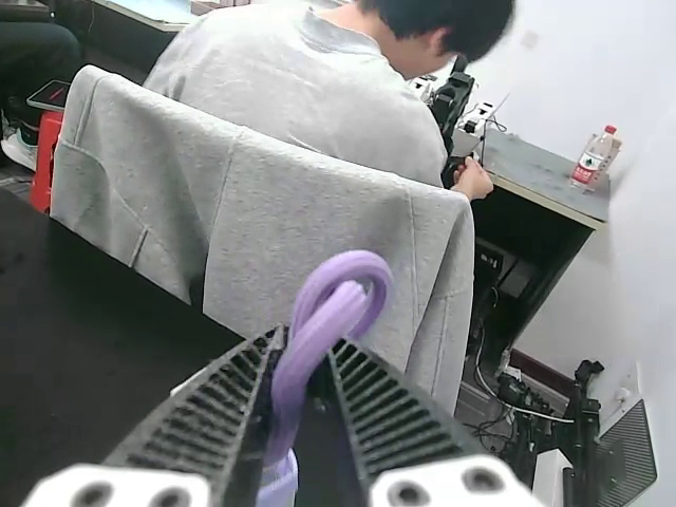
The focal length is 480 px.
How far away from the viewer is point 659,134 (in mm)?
1675

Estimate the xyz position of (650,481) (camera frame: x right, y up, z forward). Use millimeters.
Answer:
(707, -516, 1051)

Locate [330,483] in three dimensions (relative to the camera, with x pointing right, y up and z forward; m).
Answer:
(-0.001, -0.225, 0.459)

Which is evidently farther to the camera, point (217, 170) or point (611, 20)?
point (611, 20)

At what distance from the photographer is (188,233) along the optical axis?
0.614m

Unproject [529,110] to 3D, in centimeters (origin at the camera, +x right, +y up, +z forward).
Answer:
(78.3, 54.2, 189.0)

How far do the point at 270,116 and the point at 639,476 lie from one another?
1.156 metres

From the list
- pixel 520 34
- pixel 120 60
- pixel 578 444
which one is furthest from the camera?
pixel 120 60

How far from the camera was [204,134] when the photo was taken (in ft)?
1.758

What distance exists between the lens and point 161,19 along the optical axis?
2.392m

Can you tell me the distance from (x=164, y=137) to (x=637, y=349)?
1483 mm

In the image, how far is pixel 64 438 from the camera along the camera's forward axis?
0.438m

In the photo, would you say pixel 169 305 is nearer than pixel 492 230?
Yes

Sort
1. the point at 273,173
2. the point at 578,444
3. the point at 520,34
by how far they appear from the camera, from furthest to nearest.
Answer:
the point at 520,34, the point at 578,444, the point at 273,173

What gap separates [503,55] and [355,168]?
1.580 metres

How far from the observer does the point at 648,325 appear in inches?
56.96

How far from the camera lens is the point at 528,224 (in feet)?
5.800

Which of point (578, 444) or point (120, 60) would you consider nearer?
point (578, 444)

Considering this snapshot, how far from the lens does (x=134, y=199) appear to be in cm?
59.5

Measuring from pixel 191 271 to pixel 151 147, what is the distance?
0.173 m

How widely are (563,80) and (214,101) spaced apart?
1590 mm

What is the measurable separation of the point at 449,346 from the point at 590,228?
1269mm

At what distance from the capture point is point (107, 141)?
1.827 ft
